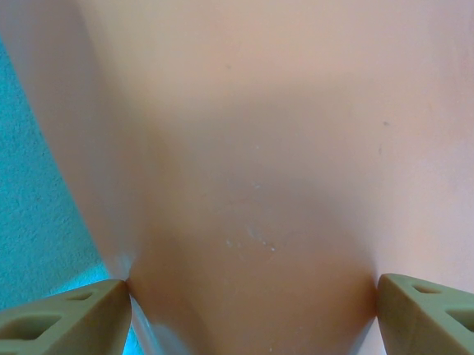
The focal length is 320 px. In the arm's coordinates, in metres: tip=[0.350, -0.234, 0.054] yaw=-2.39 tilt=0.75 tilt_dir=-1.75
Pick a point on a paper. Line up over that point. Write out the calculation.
Paper: at (257, 159)
Where the gripper would land: (244, 288)
Gap right in the picture ≈ 0.006 m
Gap up in the picture ≈ 0.038 m
Picture right, in the arm's axes = (cos(yaw), sin(yaw)) = (cos(-2.39), sin(-2.39)) = (-0.731, -0.683)
Picture up, in the arm's axes = (-sin(yaw), cos(yaw)) = (0.683, -0.731)
Move = gap right · picture right + gap up · picture up = 0.006 · (-0.731, -0.683) + 0.038 · (0.683, -0.731) = (0.022, -0.032) m
New position = tip + move = (0.350, -0.234) + (0.022, -0.032) = (0.372, -0.266) m
Distance to move = √(0.022² + (-0.032)²) = 0.039 m
Lined up to begin with (within 0.02 m)? 0.039 ≥ 0.02, so no
